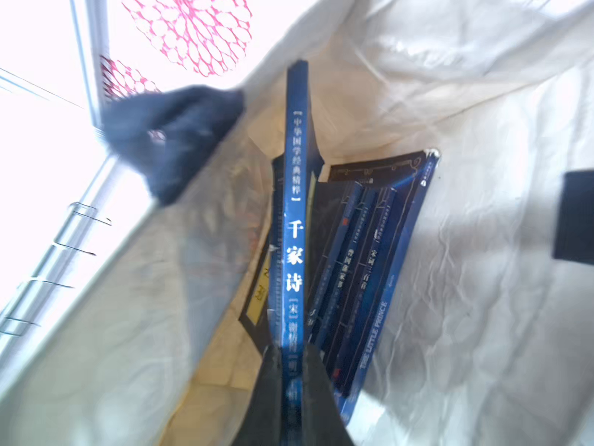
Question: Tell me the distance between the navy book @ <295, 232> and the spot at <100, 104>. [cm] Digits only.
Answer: 67.0

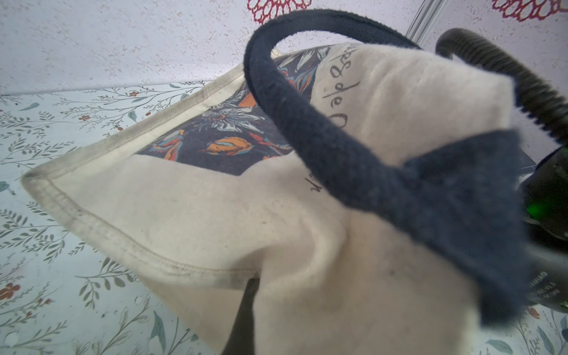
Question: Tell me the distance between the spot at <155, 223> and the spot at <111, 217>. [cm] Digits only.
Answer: 3.2

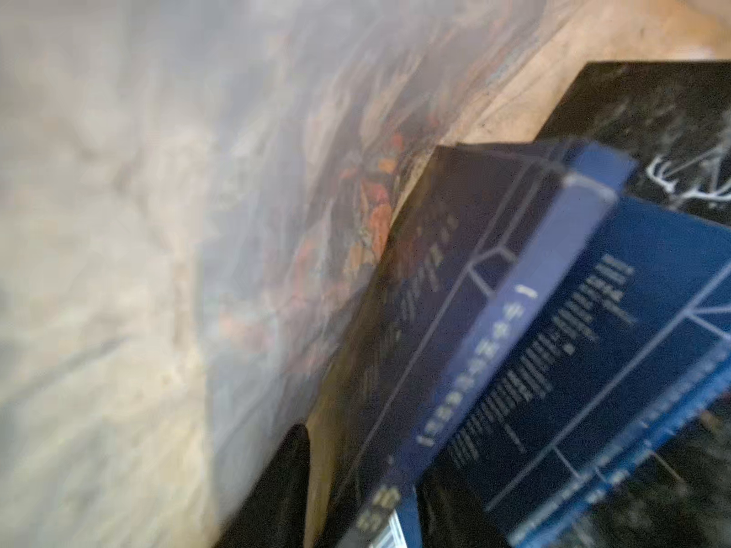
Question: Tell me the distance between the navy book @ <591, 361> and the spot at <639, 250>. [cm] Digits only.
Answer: 3.6

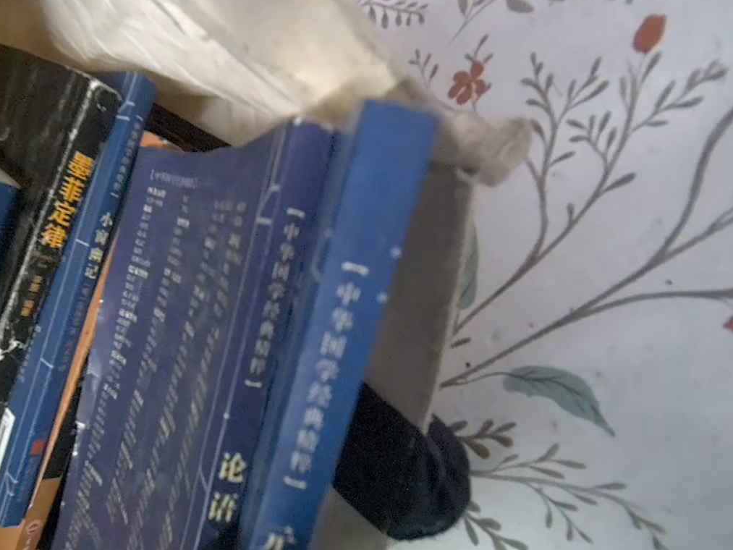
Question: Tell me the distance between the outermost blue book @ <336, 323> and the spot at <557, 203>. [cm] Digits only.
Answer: 11.1

